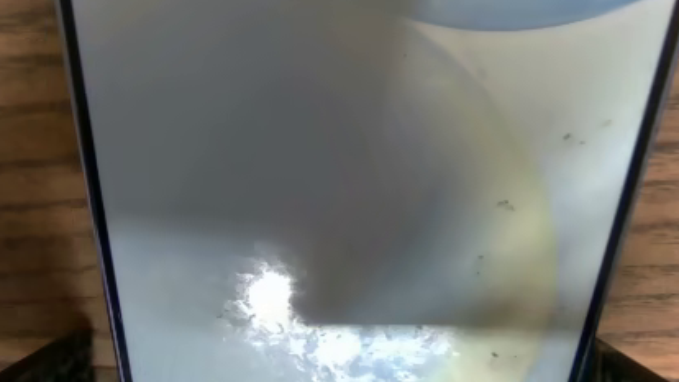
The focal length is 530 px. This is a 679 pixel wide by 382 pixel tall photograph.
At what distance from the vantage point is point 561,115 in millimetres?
76

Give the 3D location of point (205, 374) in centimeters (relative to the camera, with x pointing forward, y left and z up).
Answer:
(9.1, 2.3, -3.2)

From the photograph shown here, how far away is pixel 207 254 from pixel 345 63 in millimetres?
36

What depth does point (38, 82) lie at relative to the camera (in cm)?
7.3

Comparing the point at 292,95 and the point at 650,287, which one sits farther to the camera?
the point at 650,287

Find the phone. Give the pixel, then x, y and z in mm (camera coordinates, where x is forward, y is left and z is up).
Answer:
[355,130], at (75, -2, 9)

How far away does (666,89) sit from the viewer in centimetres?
7.7

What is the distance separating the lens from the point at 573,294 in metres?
0.090

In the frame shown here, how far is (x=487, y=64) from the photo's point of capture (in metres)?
0.072

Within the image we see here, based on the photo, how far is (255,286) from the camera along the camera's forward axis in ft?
0.279

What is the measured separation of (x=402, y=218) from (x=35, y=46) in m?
0.058

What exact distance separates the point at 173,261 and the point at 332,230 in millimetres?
25

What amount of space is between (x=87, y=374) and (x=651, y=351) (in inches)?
3.97

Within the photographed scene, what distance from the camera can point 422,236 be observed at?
83mm

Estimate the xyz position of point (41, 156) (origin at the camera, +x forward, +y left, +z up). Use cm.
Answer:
(7.7, 4.5, 0.5)

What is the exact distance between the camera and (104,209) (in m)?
0.078

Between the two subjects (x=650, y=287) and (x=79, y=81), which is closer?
(x=79, y=81)
